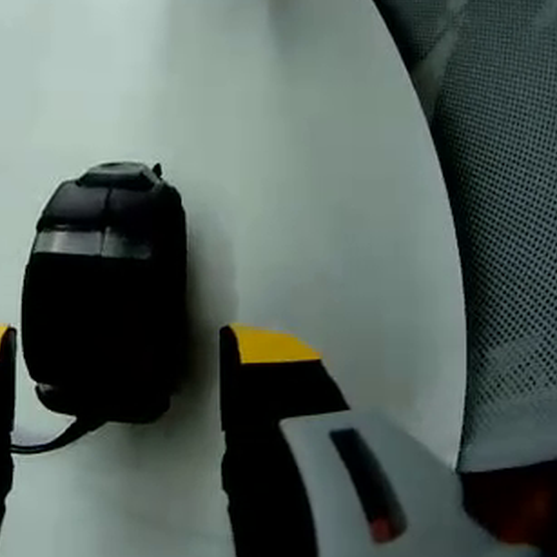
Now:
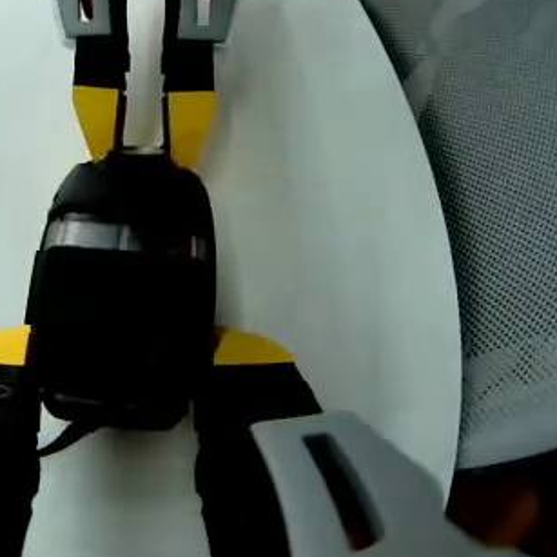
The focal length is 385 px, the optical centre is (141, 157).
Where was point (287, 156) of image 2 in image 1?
[292, 150]
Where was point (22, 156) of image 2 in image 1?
[31, 160]
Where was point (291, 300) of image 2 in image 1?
[294, 295]
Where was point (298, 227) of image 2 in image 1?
[302, 222]
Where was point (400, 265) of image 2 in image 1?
[405, 258]
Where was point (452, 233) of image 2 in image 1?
[463, 222]
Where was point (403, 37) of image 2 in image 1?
[412, 20]
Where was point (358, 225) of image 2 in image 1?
[363, 219]
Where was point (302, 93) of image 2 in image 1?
[307, 84]
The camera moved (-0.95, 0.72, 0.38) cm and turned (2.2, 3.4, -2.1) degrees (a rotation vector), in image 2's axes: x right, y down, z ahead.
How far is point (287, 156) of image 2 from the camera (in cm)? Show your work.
In image 1: (292, 150)
Lens distortion: too large to triangulate
Depth by eye ≈ 20.2 cm
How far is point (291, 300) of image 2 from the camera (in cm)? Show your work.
In image 1: (294, 295)
Lens distortion: too large to triangulate
Depth by eye ≈ 15.8 cm
